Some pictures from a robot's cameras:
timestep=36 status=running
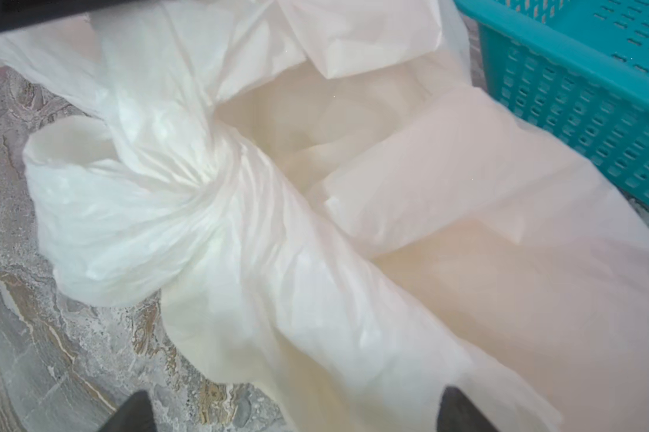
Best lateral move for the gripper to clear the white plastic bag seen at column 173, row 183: right.
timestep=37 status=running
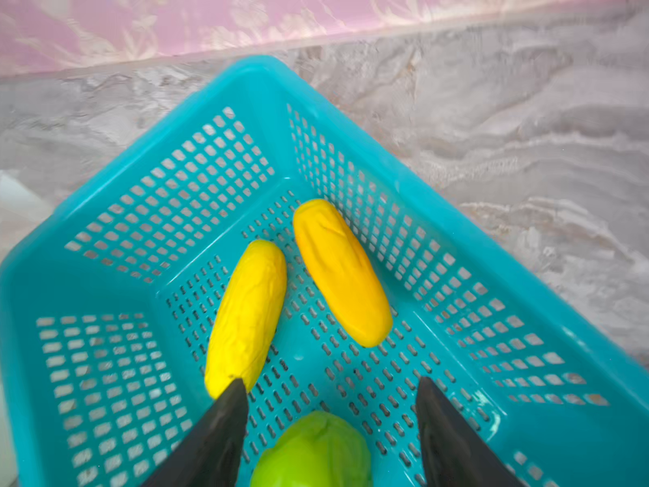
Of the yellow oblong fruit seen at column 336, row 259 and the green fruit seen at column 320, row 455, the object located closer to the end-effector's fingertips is the green fruit.
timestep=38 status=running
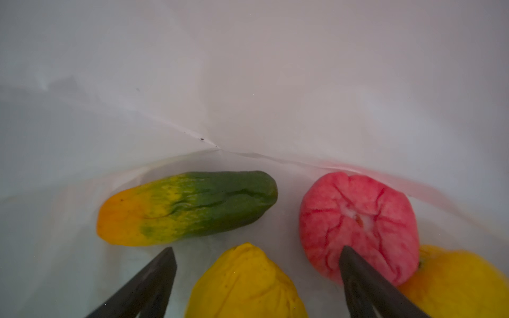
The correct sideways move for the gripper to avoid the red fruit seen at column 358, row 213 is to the left.
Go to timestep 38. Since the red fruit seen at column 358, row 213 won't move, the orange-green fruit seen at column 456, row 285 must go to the left in the image to meet it.
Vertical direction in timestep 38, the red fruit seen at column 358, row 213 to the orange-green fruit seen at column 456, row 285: down.
